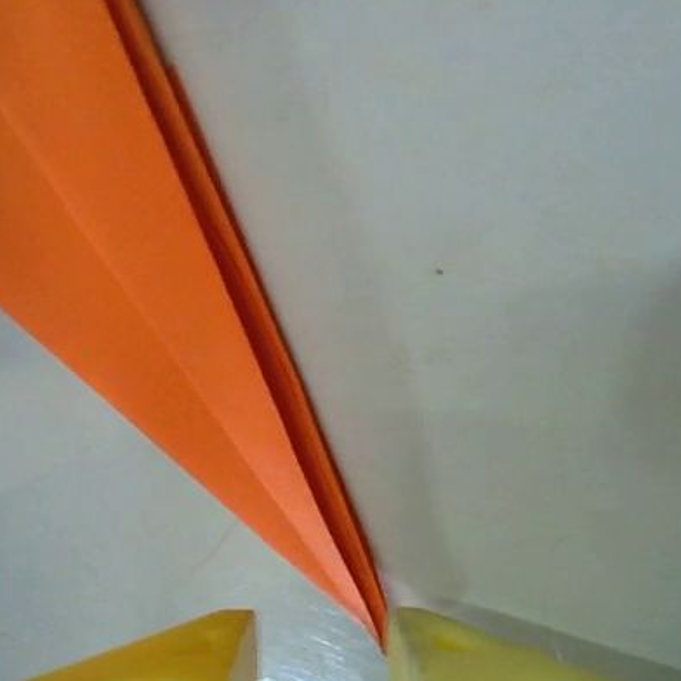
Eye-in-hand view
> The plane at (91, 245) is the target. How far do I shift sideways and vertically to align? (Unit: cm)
left: 4.3, up: 4.2
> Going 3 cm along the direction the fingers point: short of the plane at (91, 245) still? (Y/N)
Y
